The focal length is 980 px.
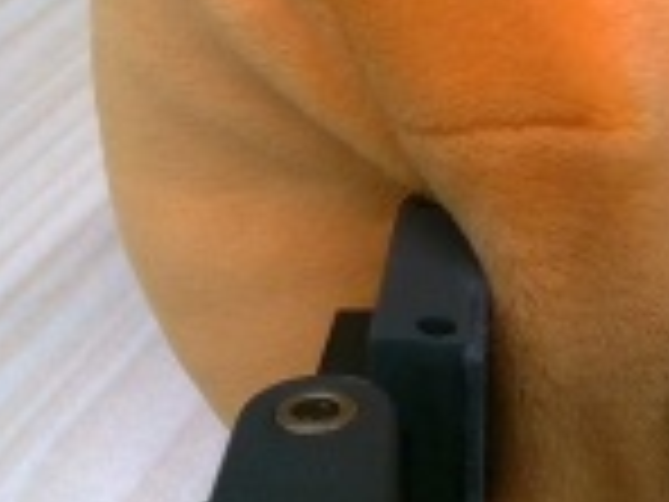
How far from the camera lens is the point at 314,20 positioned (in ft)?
0.280

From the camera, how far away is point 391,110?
0.274 ft

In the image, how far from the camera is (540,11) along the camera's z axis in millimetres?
73

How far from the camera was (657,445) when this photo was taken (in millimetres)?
86

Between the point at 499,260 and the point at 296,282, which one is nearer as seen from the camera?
the point at 499,260

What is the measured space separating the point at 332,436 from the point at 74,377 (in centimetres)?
12.3

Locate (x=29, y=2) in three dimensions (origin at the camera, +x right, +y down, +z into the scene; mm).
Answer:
(-73, -61, 252)

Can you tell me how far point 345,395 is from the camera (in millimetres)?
75

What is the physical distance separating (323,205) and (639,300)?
0.035m

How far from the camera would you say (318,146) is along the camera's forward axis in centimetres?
9.7

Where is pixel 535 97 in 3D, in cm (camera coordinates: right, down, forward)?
(1.6, -1.2, 7.5)

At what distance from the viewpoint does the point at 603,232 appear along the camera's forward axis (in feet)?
0.255

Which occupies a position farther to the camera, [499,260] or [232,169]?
[232,169]

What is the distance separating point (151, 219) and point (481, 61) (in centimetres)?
5.4

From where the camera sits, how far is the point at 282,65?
8.9 centimetres

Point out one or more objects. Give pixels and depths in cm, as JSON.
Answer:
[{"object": "orange plush", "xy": [607, 79], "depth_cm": 7.3}]

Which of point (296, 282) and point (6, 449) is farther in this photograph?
point (6, 449)
